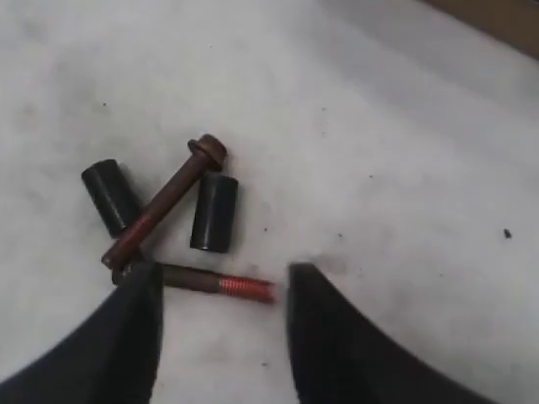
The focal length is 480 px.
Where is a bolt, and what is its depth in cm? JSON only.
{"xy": [209, 155], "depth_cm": 22.4}
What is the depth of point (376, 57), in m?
0.241
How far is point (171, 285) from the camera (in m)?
0.217
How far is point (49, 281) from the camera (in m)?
0.231
